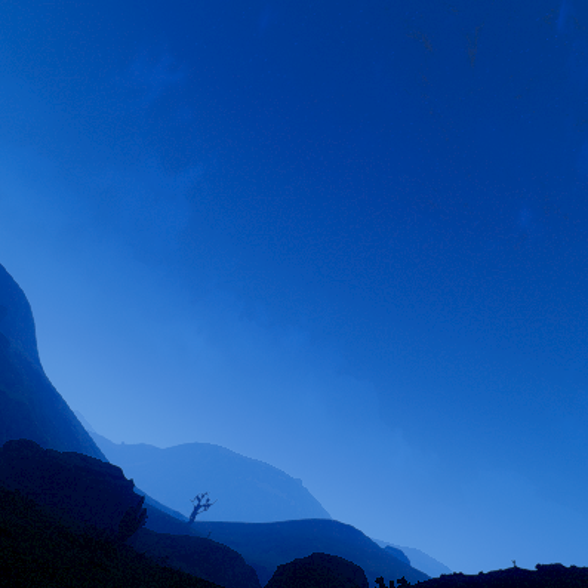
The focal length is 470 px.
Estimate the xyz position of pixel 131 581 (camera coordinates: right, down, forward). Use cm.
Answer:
(-408, 717, 1179)

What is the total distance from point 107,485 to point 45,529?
26731mm

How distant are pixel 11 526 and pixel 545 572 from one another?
48.0 ft

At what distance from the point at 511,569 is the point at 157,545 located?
1657 inches

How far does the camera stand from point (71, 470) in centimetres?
3891

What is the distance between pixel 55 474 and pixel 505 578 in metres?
35.7

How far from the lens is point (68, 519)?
3070 cm

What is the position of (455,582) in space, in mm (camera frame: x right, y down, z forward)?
(4691, 8424, 14101)

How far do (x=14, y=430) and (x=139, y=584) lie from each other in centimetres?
7000

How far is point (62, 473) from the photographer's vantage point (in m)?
38.2

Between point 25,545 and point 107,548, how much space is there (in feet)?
23.8

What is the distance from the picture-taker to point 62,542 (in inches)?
560

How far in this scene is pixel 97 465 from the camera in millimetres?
43430

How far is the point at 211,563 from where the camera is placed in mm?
45894

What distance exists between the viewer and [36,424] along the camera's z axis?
75.4 m

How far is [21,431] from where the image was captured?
233 ft

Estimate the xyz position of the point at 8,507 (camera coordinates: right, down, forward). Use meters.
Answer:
(-10.43, 7.76, 17.01)

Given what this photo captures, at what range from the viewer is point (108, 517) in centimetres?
4042
